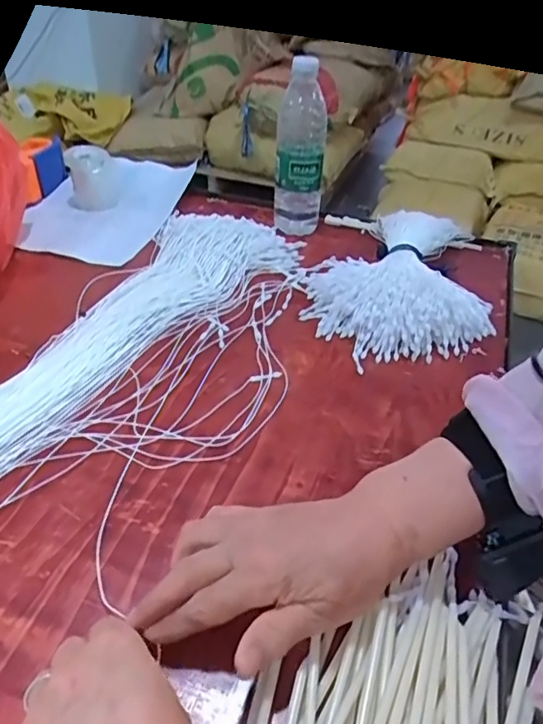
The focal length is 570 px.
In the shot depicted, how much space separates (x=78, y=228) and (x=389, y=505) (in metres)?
0.663

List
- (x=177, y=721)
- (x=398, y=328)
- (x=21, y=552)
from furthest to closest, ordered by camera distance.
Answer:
(x=398, y=328)
(x=21, y=552)
(x=177, y=721)

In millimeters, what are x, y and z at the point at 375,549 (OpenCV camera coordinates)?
(60, 108, 325)

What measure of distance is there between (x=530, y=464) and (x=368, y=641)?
0.140 m

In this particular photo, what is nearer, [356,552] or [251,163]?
[356,552]

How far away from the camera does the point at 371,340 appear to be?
22.87 inches

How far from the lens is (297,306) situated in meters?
0.641

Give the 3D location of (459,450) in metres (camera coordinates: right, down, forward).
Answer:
(0.114, 0.054, 0.342)

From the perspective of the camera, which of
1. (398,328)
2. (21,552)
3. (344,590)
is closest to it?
(344,590)

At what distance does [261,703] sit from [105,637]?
98 mm

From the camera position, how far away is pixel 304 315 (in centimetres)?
62.8

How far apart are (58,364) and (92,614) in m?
0.253

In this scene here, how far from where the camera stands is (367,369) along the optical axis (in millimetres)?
559

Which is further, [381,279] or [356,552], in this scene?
[381,279]

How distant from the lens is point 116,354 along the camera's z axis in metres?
0.562

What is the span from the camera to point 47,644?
343 mm

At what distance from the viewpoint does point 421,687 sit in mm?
310

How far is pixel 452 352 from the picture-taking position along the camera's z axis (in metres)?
0.575

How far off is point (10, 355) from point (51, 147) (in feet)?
1.620

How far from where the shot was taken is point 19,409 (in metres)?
0.484

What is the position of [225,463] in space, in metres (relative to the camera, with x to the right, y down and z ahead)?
(-0.037, 0.083, 0.462)

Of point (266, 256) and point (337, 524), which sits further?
point (266, 256)

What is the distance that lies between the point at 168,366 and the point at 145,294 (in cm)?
11.0
